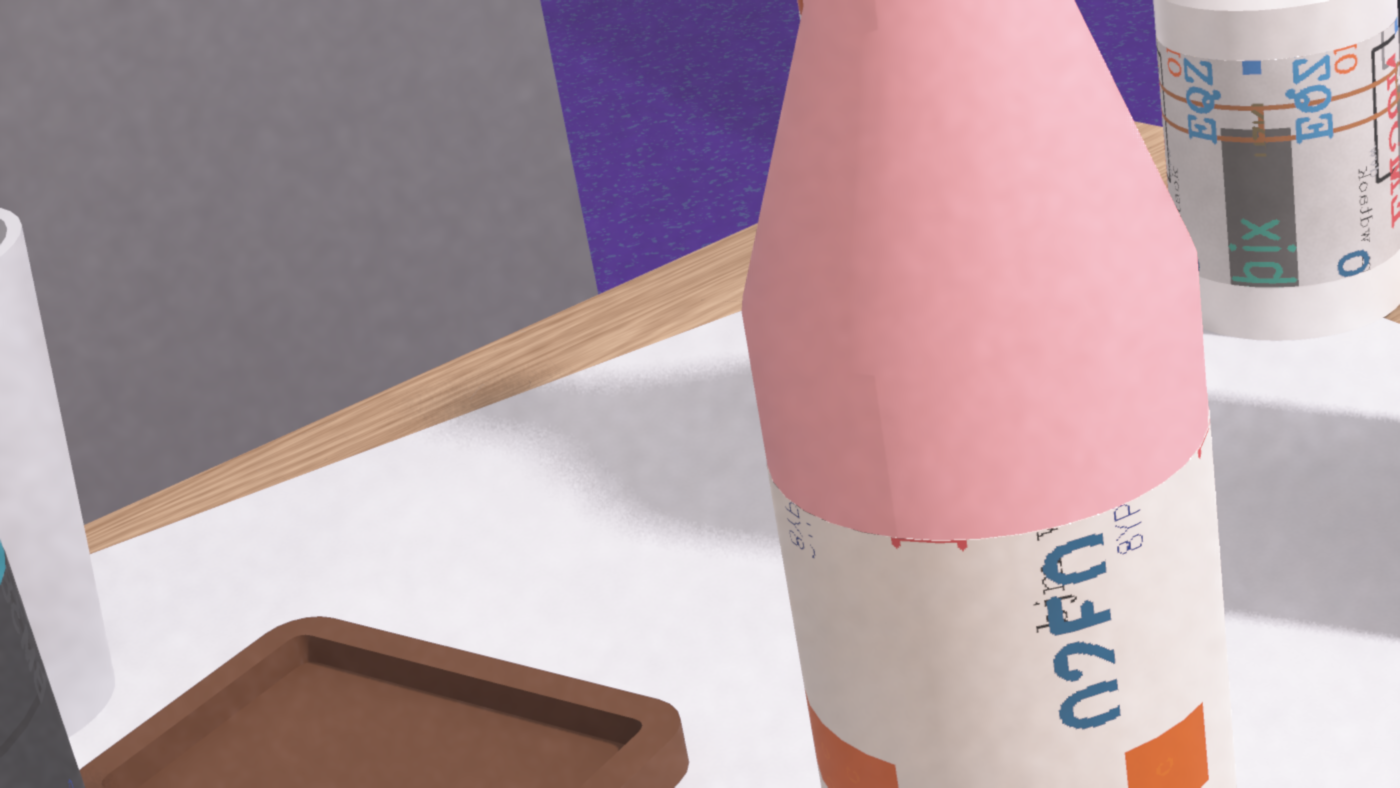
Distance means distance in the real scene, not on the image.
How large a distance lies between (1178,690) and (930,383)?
6.0 centimetres

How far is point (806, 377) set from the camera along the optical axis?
0.280 m

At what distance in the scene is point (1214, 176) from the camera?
22.22 inches

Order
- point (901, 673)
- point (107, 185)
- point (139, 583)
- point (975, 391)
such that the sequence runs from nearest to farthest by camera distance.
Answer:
point (975, 391) < point (901, 673) < point (139, 583) < point (107, 185)

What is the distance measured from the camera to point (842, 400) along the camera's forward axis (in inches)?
10.93

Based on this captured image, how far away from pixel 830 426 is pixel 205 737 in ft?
0.802

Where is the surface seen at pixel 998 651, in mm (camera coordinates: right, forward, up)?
(38, 286, -33)

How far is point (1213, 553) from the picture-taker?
30.1 cm

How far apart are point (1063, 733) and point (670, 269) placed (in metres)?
0.414

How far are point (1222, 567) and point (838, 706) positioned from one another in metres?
0.200

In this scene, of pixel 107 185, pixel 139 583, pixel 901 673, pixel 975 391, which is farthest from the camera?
pixel 107 185

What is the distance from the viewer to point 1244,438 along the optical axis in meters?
0.532

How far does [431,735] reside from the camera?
46.7 cm

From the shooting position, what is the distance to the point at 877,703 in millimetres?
298

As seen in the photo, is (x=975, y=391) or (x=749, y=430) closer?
(x=975, y=391)

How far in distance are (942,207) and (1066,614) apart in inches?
2.19

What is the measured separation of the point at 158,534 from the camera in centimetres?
58.0

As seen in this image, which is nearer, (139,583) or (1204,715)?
(1204,715)

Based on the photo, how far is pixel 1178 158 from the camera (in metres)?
0.574

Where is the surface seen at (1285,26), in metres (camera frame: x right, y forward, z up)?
(0.141, 0.539, 0.088)

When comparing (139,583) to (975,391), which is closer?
(975,391)

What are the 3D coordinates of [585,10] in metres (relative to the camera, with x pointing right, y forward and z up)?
(-0.190, 3.710, 0.635)

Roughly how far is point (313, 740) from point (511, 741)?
0.045 m
